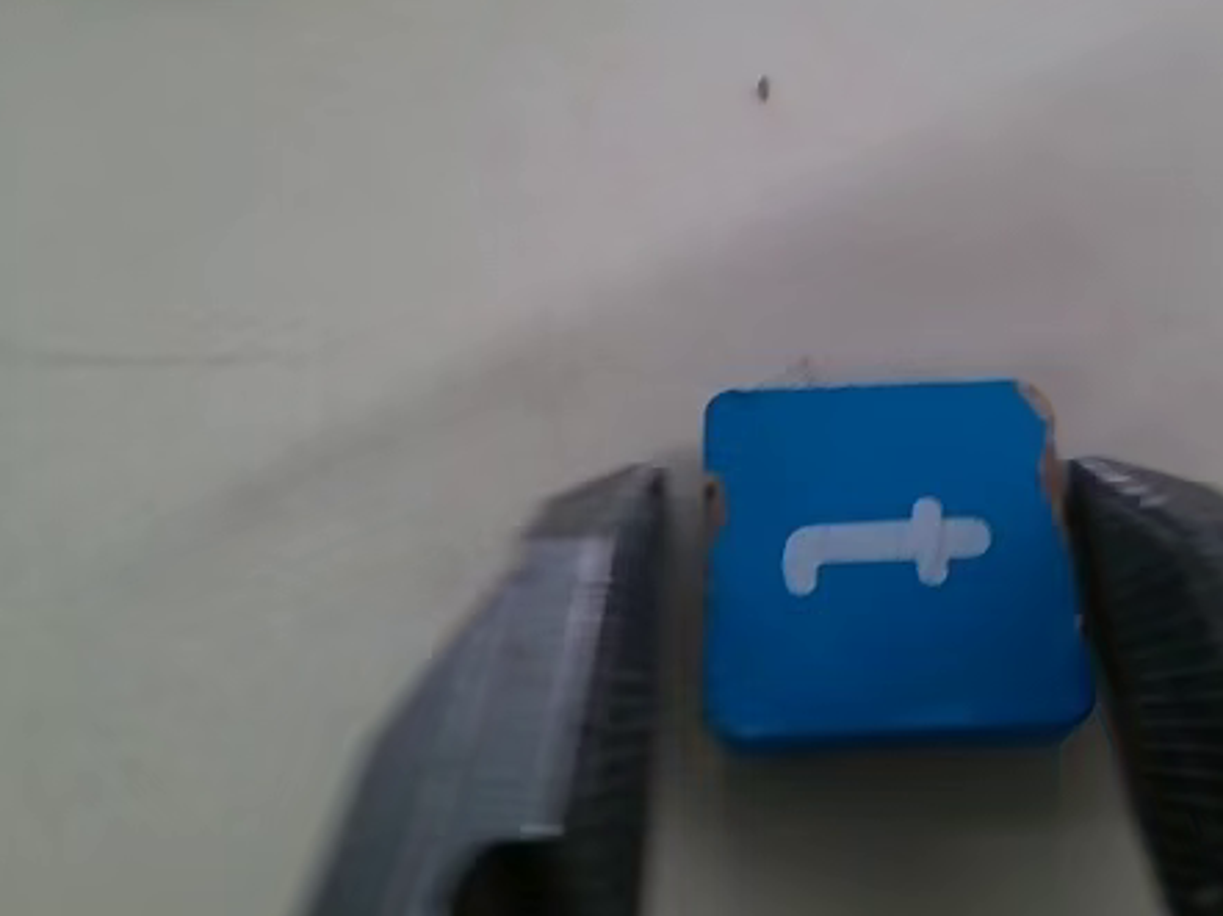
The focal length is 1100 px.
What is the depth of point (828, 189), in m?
0.123
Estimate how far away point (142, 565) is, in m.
0.103
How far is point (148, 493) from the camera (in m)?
0.106
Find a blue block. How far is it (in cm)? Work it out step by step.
Location: (886, 574)
Edge pixels: (709, 570), (1069, 560)
Size in pixels = √((1069 - 709)² + (570 - 560)²) = 360 px
Physical size ≈ 3.0 cm
Distance = focal length × physical size / size in pixels = 1100 × 3.0 / 360 = 9.2 cm
